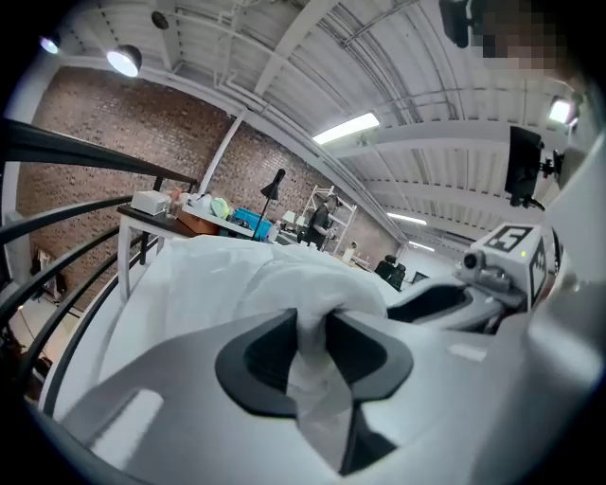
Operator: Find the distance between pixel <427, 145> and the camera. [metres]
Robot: 1.36
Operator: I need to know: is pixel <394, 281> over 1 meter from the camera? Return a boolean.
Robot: True
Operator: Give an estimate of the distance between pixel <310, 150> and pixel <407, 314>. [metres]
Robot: 3.56
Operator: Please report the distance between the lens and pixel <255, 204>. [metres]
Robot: 2.77
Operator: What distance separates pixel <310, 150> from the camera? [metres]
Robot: 2.99
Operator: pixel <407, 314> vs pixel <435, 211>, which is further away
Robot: pixel <435, 211>
